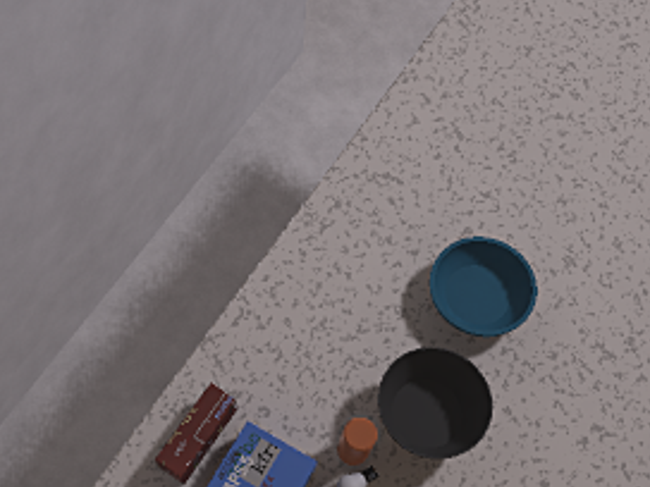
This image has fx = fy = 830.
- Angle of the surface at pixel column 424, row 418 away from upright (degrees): 90
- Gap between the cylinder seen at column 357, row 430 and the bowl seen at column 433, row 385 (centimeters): 1
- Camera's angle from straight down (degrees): 26
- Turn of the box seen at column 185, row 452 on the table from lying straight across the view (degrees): 58
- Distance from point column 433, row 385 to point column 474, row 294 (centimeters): 9
